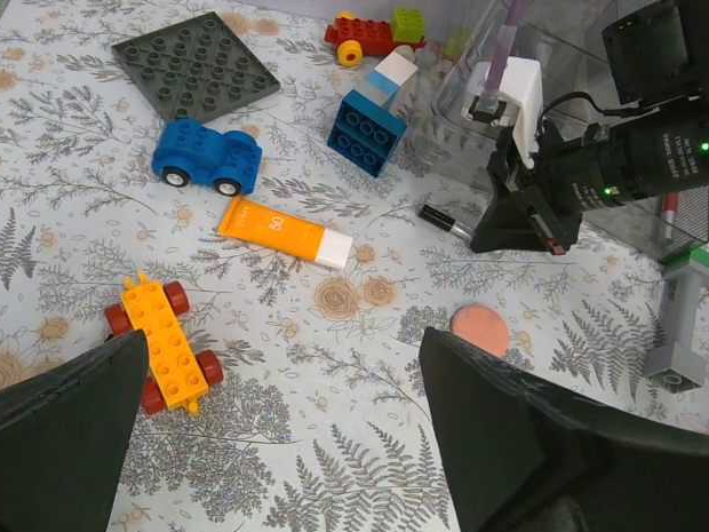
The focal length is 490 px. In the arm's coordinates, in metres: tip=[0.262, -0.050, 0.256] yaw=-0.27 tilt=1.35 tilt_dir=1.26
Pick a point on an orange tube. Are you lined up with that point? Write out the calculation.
Orange tube: pixel (255, 223)
Where the gripper would land if it went straight down: (231, 453)
Gap right in the picture ~ 0.010 m
Gap up in the picture ~ 0.193 m
Picture right, in the arm's axes = (cos(yaw), sin(yaw)) = (cos(-0.27), sin(-0.27)) = (0.964, -0.267)
Picture up, in the arm's axes = (-sin(yaw), cos(yaw)) = (0.267, 0.964)
Move = gap right * picture right + gap up * picture up = 0.010 * (0.964, -0.267) + 0.193 * (0.267, 0.964) = (0.061, 0.183) m
New position = tip + move = (0.262, -0.050) + (0.061, 0.183) = (0.323, 0.133) m
Length of the move = sqrt(0.061**2 + 0.183**2) = 0.193 m
Lined up (within 0.02 m)? 0.193 >= 0.02, so no
